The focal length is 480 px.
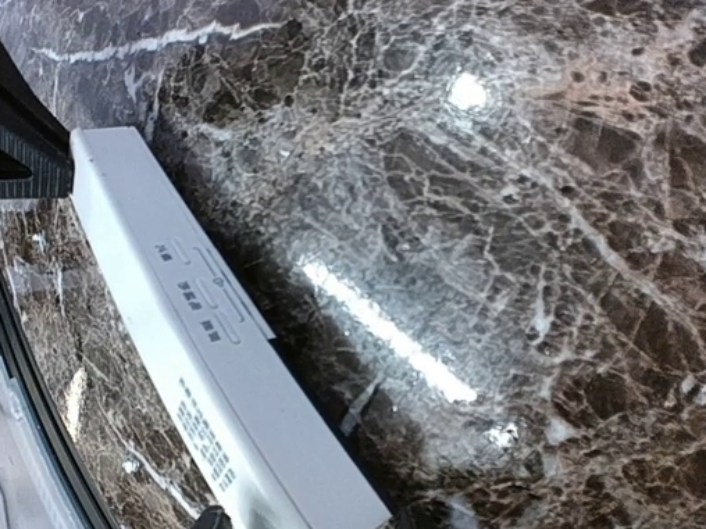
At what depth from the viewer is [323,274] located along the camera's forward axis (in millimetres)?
114

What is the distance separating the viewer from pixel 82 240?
20.1 centimetres

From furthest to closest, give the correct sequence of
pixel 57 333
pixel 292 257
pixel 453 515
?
pixel 57 333 > pixel 292 257 > pixel 453 515

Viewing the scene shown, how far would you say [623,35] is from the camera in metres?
0.070

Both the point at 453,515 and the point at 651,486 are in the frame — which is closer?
the point at 651,486

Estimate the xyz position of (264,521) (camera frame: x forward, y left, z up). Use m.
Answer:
(0.088, 0.018, -0.054)

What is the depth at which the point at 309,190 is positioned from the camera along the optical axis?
11.5 centimetres

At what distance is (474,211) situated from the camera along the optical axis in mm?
90

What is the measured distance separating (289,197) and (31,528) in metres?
0.460

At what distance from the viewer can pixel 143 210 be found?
0.127m

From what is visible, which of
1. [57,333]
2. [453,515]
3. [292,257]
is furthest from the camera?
[57,333]

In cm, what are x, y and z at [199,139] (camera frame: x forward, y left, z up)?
(14.2, 4.8, 4.0)

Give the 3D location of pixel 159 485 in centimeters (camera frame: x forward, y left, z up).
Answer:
(16.9, 7.8, -9.0)

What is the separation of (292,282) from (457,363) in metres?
0.048

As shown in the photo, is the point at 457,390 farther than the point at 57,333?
No

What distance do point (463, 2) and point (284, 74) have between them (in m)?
0.052

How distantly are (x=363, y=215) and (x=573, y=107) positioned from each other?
0.051 m

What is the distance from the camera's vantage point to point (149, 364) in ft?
0.379

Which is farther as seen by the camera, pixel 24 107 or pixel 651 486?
pixel 24 107

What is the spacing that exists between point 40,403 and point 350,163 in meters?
0.289

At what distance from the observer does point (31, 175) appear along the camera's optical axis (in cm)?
14.0

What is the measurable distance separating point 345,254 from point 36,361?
0.884ft

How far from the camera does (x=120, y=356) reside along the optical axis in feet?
0.595
